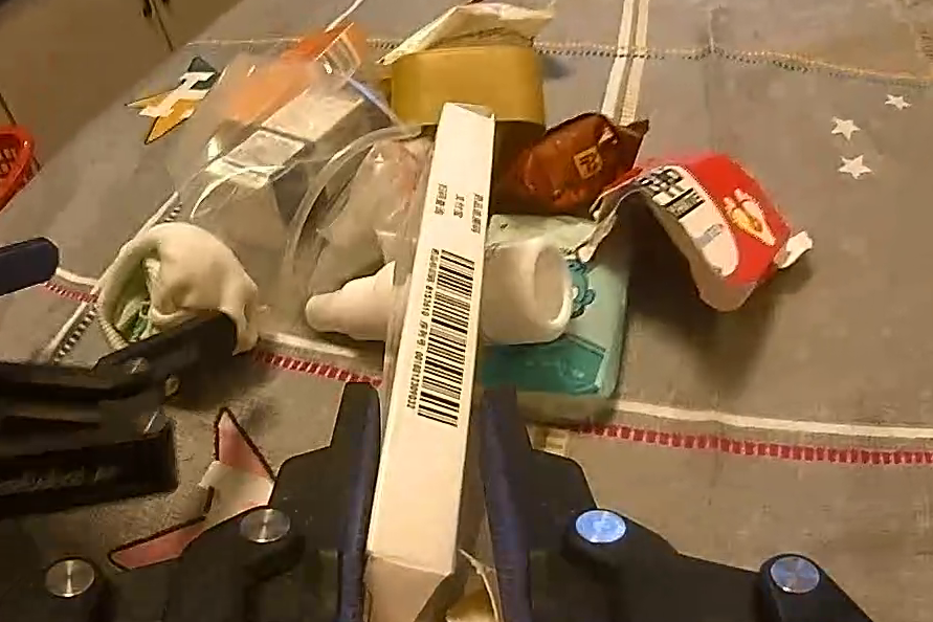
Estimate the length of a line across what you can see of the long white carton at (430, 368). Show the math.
Actual size ≈ 1.5 cm
Opposite edges: (394, 365), (474, 372)
Size in pixels = √((474 - 394)² + (372 - 365)²) = 80 px
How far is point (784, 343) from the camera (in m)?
0.195
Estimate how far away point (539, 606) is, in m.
0.067
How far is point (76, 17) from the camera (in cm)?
97.3
